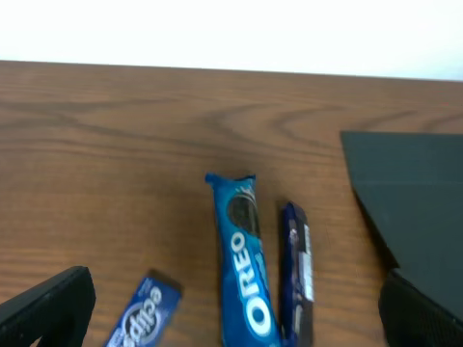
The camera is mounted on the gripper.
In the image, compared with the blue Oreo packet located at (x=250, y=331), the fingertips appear higher.
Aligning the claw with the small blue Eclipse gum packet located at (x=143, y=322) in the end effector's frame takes 7.7 cm to the left and 15.5 cm down.
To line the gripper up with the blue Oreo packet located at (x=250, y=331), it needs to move 1.3 cm to the right.
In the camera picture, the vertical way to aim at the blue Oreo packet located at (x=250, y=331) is down.
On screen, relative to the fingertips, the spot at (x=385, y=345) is lower.
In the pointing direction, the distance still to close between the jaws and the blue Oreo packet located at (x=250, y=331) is 9.9 cm.
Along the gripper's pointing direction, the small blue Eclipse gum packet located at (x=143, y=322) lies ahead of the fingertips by 10.9 cm.
